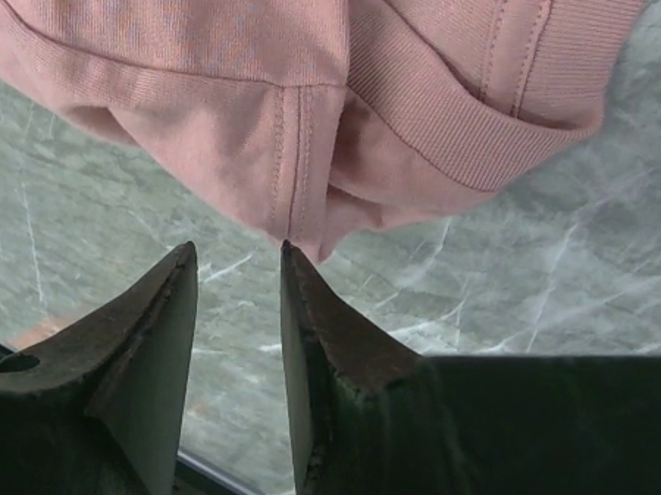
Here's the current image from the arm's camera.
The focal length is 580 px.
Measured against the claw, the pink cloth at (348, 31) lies right.
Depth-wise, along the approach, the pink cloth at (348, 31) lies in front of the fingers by 32 millimeters.
